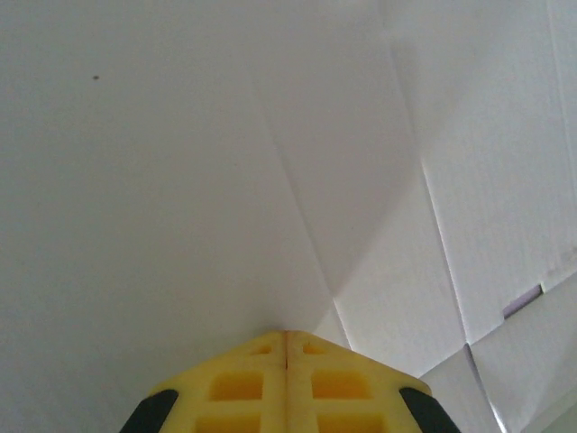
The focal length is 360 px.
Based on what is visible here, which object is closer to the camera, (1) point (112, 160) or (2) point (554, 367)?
(1) point (112, 160)

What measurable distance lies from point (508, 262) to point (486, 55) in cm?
6.8

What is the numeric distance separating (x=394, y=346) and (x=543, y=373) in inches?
2.94

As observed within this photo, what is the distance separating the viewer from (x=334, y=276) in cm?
9.8

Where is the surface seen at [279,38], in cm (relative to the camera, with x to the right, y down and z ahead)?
(-0.1, -4.3, 8.4)

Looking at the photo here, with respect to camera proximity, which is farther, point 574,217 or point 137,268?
point 574,217

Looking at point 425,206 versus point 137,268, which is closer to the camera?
point 137,268

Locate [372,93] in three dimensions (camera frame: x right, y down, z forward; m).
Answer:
(0.024, -0.033, 0.094)

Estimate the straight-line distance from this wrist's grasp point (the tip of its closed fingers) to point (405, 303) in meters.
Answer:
0.04

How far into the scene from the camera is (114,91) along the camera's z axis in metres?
0.07

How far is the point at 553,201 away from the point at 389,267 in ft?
0.23

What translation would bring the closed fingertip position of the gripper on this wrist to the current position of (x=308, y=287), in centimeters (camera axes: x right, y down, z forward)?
(0.6, -1.6, 0.3)

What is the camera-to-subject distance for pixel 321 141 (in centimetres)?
9.1

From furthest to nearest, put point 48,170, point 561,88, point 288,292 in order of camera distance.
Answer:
point 561,88 → point 288,292 → point 48,170

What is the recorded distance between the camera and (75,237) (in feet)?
0.24

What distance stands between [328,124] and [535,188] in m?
0.08

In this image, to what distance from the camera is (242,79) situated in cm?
8.2

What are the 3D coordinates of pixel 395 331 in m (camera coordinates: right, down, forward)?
(0.034, 0.035, 0.108)

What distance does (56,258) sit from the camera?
7.4 cm

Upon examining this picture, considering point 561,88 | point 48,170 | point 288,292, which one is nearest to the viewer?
point 48,170

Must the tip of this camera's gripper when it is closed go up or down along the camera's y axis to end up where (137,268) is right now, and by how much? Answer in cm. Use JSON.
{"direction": "up", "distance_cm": 2.4}

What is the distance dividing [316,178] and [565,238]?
0.10 metres

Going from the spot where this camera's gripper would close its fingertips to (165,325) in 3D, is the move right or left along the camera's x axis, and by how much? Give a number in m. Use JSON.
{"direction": "left", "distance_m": 0.029}

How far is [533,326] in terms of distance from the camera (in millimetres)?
130

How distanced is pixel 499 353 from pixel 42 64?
0.16 meters

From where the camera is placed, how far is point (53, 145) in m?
0.07

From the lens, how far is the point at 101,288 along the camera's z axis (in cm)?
7.8
